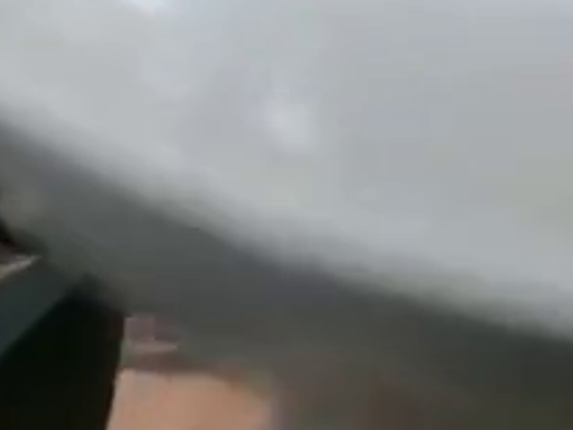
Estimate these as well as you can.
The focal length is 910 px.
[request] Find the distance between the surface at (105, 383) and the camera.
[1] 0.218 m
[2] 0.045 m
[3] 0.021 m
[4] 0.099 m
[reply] 4
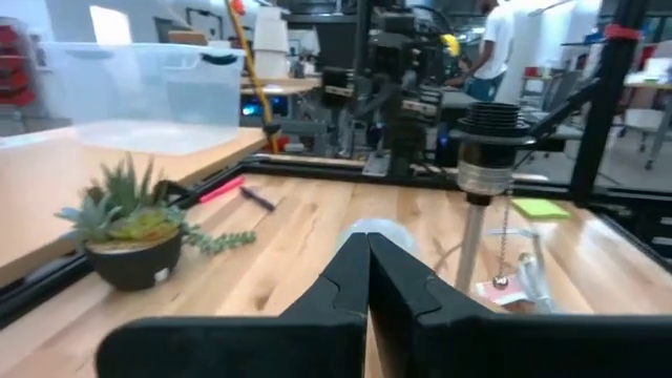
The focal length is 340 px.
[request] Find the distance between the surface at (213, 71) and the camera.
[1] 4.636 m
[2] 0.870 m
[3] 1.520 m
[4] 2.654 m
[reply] 2
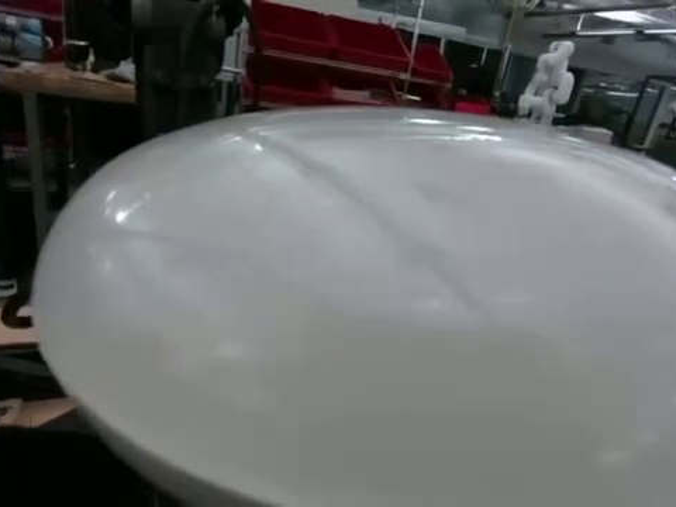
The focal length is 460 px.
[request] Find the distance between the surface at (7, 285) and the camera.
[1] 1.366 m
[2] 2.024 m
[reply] 2
